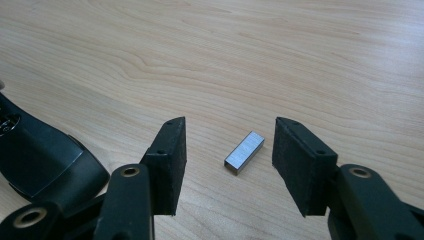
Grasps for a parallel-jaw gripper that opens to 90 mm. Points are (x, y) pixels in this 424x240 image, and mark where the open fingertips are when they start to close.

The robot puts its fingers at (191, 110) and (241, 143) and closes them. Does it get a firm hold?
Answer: No

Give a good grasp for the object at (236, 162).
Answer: [[227, 141], [264, 168]]

